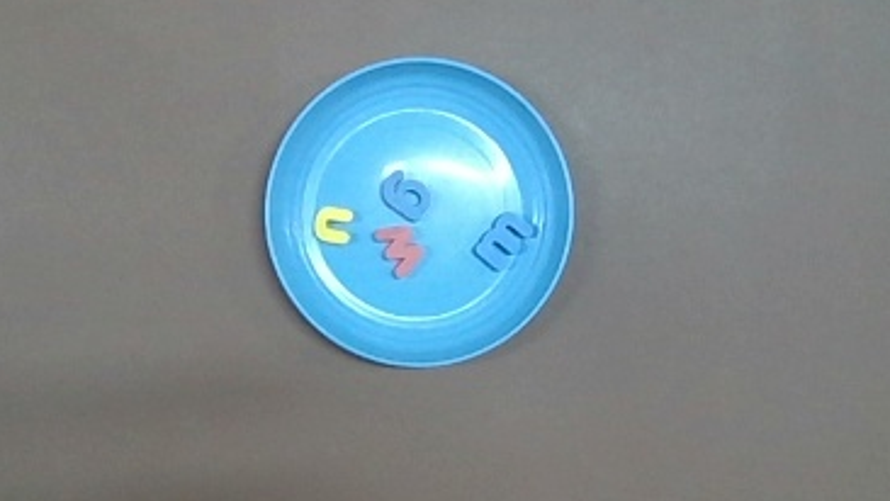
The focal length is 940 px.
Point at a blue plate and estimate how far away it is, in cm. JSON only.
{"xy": [419, 195], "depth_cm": 62.1}
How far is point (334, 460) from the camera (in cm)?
64.3
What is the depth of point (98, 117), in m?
0.619
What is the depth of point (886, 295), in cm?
63.3
